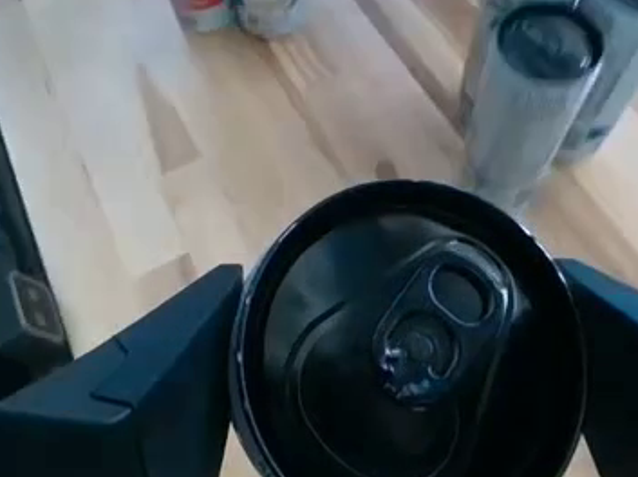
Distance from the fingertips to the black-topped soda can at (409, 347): 23 mm.
